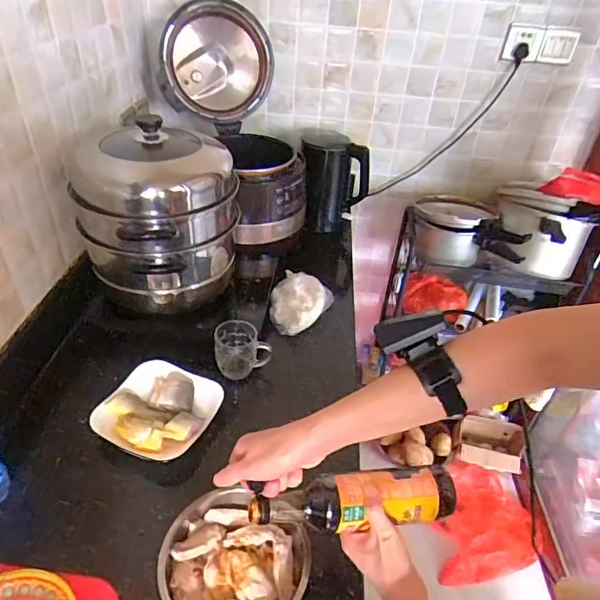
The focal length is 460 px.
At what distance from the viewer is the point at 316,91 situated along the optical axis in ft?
4.294

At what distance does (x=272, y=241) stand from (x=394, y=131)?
20.79 inches

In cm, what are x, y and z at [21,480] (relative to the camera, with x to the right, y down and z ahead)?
(-43.8, 28.4, 72.5)

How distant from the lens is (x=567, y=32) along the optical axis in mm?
1139

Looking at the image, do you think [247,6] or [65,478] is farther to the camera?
[247,6]

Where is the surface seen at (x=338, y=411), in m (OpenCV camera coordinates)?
(0.037, 0.110, 0.451)

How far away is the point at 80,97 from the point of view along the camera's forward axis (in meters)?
0.903

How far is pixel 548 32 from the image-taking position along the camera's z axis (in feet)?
3.731

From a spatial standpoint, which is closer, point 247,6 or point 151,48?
point 247,6

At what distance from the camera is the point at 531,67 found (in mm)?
1178

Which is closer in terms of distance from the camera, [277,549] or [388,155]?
[277,549]

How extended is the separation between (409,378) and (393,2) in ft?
3.628

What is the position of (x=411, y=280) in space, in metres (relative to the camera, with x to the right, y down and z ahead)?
(0.344, -0.060, 1.417)

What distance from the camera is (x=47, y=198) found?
2.703ft

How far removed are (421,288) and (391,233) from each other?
8.60 inches

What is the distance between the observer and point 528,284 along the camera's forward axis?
51.27 inches

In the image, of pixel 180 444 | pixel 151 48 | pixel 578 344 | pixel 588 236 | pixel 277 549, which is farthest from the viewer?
pixel 151 48

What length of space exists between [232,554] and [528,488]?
4.307ft

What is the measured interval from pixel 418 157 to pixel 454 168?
0.366 ft

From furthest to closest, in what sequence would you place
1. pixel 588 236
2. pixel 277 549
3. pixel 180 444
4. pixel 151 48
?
pixel 151 48
pixel 588 236
pixel 180 444
pixel 277 549

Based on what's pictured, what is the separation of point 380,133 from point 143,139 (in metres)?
0.767

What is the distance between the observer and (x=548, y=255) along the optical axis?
3.911 feet

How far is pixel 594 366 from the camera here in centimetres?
40.8
